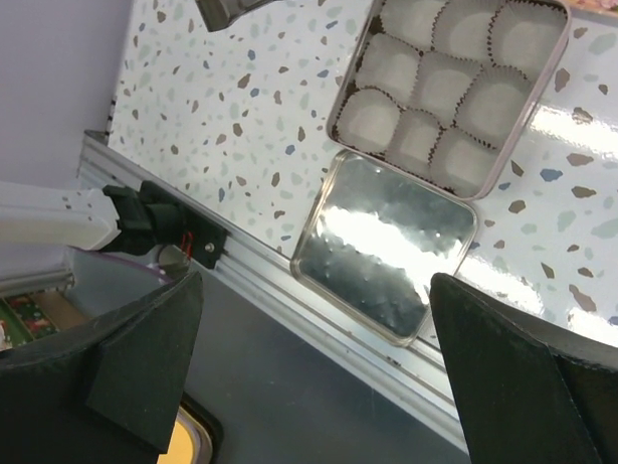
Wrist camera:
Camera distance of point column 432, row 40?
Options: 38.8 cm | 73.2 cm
38.8 cm
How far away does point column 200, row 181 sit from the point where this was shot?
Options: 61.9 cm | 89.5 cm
61.9 cm
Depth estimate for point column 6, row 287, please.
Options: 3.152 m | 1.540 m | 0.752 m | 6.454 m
0.752 m
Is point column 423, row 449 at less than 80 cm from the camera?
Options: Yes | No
Yes
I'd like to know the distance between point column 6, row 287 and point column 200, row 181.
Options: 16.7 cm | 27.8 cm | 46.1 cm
46.1 cm
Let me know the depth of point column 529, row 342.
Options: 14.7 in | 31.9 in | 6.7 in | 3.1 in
3.1 in
